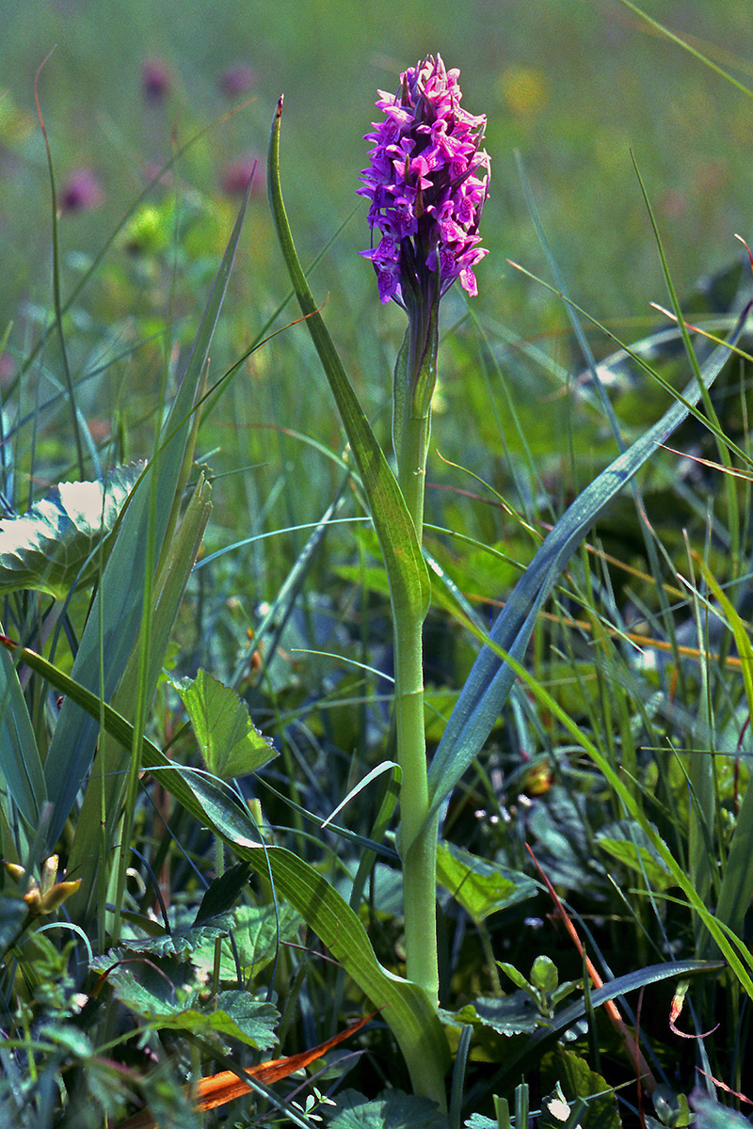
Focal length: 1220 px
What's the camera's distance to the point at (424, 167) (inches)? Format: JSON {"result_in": 11.9}
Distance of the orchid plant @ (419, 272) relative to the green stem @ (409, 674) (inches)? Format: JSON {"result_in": 4.2}
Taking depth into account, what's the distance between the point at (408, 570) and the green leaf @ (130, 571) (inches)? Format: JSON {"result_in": 3.0}
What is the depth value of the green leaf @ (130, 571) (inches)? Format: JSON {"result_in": 13.0}
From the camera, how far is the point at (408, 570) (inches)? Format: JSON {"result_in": 12.5}
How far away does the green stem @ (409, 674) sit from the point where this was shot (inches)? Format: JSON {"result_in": 12.8}
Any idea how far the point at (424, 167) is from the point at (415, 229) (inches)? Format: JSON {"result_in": 0.6}
